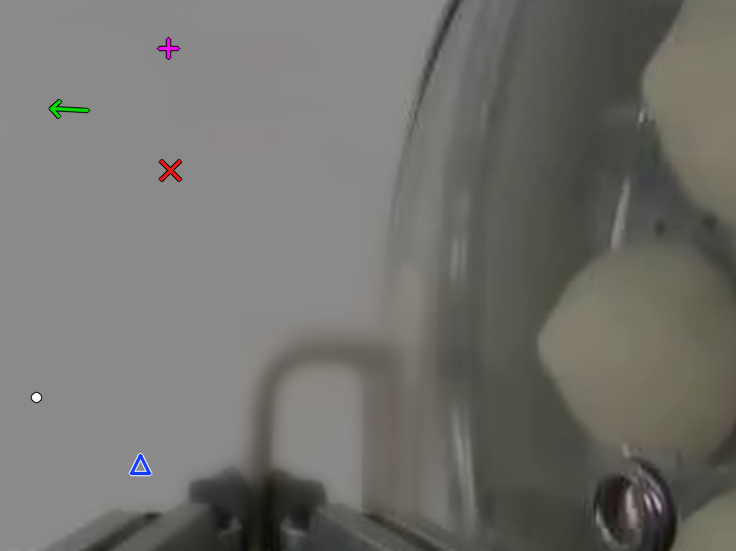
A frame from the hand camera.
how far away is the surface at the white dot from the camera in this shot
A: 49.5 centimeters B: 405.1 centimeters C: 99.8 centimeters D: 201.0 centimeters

A

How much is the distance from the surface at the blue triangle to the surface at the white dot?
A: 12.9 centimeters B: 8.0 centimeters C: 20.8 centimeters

B

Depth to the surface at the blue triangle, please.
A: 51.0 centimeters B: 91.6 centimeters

A

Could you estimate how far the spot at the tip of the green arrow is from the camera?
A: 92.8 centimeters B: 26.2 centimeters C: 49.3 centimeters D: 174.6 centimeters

C

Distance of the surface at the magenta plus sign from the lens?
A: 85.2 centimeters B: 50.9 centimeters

B

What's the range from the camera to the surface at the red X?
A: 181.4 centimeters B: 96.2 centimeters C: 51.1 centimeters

C

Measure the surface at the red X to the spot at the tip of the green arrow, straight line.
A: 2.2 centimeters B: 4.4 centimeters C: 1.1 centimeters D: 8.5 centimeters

D

